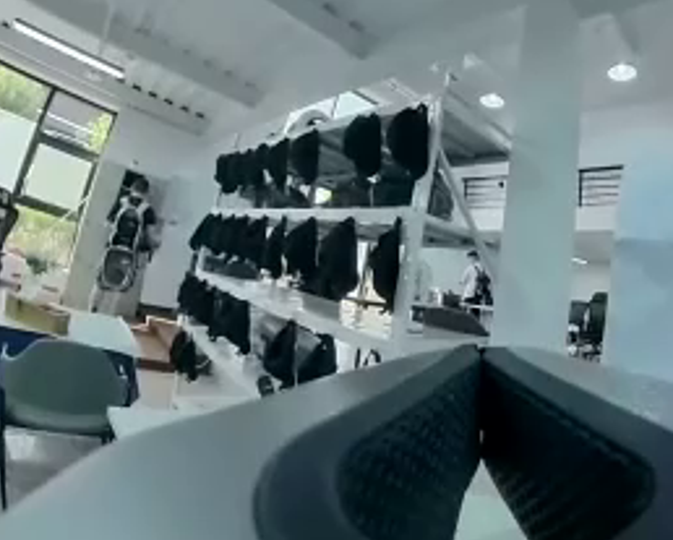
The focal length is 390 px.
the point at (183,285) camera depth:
2.64 meters
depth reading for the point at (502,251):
1.43 meters
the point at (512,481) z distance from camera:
0.10 meters
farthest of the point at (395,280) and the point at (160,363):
the point at (160,363)
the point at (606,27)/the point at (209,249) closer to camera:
the point at (209,249)
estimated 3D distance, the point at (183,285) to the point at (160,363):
1.44 meters
